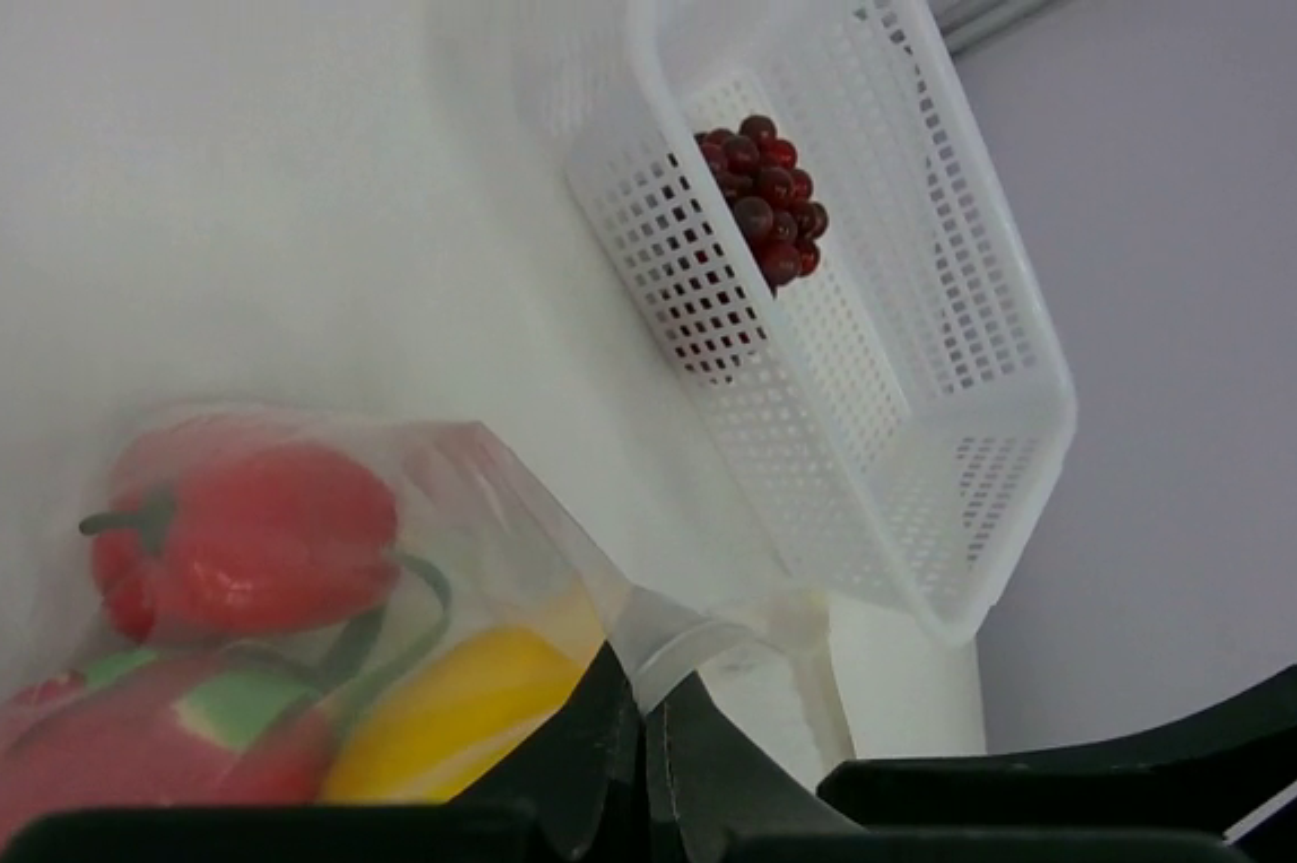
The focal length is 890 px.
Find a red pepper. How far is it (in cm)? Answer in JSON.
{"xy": [242, 529], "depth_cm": 26.0}
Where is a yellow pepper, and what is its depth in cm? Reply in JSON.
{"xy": [416, 751], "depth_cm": 25.1}
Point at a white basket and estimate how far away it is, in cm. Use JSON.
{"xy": [889, 407], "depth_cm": 62.2}
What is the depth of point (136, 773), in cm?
22.5
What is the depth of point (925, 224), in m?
0.567
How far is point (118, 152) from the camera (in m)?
0.311
